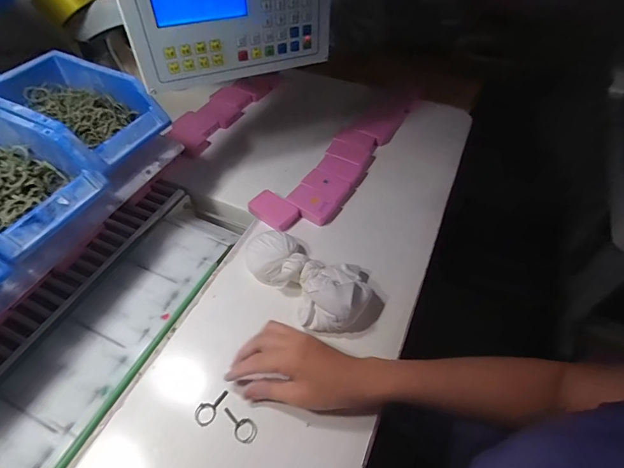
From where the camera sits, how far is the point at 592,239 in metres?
1.017

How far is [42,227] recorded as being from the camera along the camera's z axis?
14.17 inches

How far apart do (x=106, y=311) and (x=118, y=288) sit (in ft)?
0.109

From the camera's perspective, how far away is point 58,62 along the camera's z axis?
49.4 centimetres

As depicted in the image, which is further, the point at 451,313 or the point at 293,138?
the point at 451,313

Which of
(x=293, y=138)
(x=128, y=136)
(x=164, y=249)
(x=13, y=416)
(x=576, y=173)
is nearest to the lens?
(x=13, y=416)

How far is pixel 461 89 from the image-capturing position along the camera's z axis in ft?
3.070

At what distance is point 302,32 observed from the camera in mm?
483

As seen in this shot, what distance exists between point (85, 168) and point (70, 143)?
28 millimetres

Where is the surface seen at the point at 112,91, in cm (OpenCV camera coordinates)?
(-26.0, -18.6, 48.0)

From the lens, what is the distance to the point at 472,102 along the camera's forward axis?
96.9cm

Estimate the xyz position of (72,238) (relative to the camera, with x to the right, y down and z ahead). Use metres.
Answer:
(-0.255, 0.005, 0.393)

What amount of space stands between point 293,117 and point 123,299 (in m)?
0.443

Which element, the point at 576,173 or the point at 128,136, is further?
the point at 576,173

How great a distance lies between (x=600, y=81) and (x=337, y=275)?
0.742 m

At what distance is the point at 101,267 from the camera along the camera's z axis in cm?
49.8

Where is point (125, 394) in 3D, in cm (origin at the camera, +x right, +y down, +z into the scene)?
(-20.1, 17.3, 39.8)

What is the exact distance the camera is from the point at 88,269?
0.496m

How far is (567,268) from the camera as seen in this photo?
1.064 m

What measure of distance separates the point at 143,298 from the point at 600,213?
3.647ft

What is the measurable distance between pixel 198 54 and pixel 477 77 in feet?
2.251

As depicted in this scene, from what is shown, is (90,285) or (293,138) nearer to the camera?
(90,285)

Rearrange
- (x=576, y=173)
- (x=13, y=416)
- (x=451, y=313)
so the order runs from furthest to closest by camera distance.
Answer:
1. (x=451, y=313)
2. (x=576, y=173)
3. (x=13, y=416)
